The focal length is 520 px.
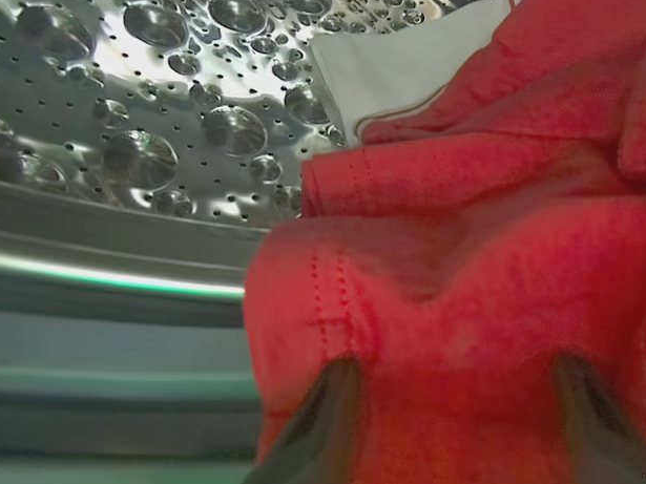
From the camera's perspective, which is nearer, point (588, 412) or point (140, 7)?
point (588, 412)

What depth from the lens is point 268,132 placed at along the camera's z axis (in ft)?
0.797

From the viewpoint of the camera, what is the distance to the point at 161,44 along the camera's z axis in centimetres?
25.5

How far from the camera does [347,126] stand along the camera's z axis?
238mm

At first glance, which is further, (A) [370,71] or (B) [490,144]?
(A) [370,71]

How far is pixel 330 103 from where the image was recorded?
250 millimetres

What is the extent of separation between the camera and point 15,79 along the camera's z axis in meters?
0.222

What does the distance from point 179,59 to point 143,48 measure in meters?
0.014

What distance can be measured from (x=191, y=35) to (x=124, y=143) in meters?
0.070

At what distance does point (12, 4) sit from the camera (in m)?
0.237

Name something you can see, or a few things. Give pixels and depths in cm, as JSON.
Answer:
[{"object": "perforated steel drum", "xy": [90, 70], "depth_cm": 23.6}]

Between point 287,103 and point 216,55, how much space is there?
0.125 ft

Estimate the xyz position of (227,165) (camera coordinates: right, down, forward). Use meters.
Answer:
(-0.037, -0.030, 0.230)

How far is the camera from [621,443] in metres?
0.069

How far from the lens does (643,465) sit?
2.49 inches

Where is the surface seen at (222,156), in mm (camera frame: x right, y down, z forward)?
(-39, -34, 232)

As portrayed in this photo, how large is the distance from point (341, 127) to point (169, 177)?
74 millimetres

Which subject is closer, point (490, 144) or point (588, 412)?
point (588, 412)
